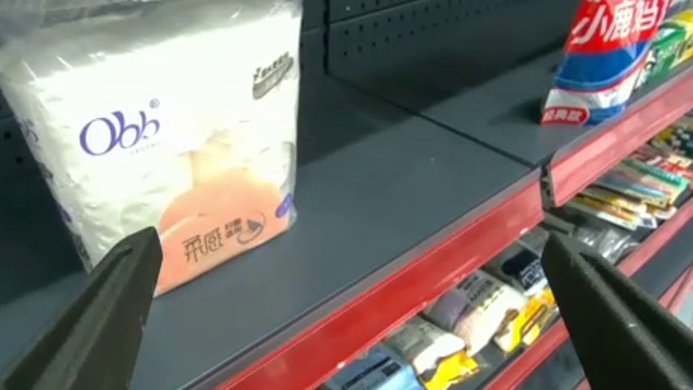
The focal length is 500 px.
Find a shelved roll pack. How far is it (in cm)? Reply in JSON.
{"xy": [148, 73], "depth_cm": 25.0}
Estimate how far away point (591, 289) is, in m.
0.11
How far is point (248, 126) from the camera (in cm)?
30.3
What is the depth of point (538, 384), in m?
1.21
